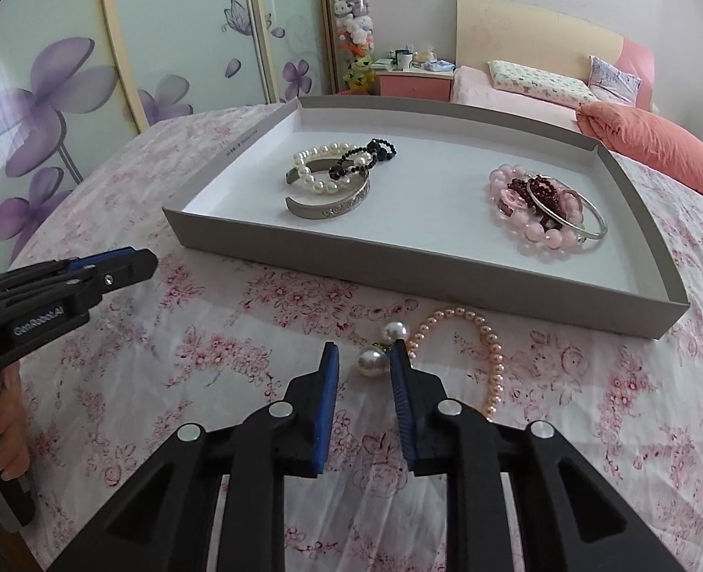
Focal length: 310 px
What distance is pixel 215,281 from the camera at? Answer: 0.173 meters
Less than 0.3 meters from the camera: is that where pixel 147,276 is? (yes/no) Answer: yes
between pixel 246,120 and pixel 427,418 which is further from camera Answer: pixel 246,120
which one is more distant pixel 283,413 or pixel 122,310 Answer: pixel 122,310
